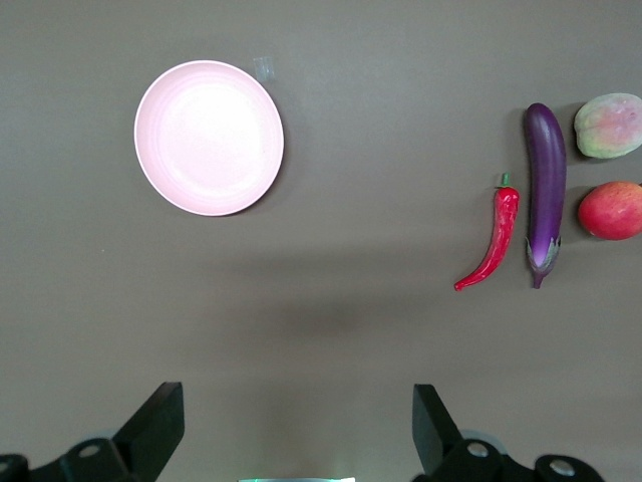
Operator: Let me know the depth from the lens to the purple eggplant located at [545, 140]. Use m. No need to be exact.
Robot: ~0.49 metres
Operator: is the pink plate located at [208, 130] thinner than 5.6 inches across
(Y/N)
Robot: N
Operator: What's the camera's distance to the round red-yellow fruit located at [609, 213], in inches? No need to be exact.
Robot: ~19 inches
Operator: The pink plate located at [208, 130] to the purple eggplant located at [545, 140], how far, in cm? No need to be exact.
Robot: ~44 centimetres
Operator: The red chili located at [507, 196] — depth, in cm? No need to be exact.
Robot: ~52 centimetres
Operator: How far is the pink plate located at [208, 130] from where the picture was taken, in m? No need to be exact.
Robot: ~0.52 metres
